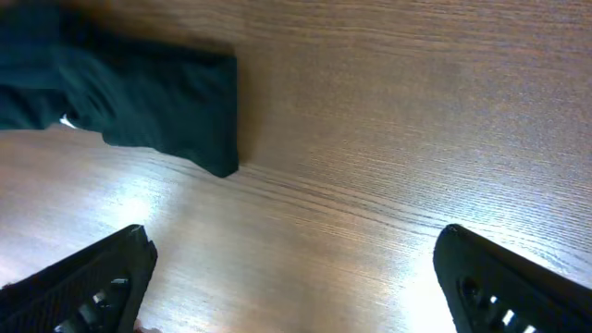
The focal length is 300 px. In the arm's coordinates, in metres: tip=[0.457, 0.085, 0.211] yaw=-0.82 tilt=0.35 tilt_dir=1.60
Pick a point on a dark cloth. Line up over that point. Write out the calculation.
Dark cloth: at (144, 92)
Where the gripper would land: (353, 158)
Gap right in the image ~ -0.206 m
Gap up in the image ~ 0.066 m
Image right, in the arm's axes = (cos(yaw), sin(yaw)) = (cos(-0.82), sin(-0.82)) = (0.682, -0.731)
Image up, in the arm's axes = (-sin(yaw), cos(yaw)) = (0.731, 0.682)
Move = gap right * image right + gap up * image up = -0.206 * (0.682, -0.731) + 0.066 * (0.731, 0.682) = (-0.092, 0.196) m
New position = tip + move = (0.457, 0.085) + (-0.092, 0.196) = (0.365, 0.281) m
Length of the move = sqrt((-0.092)**2 + 0.196**2) = 0.217 m
Lined up to begin with (within 0.02 m)? 0.217 >= 0.02, so no
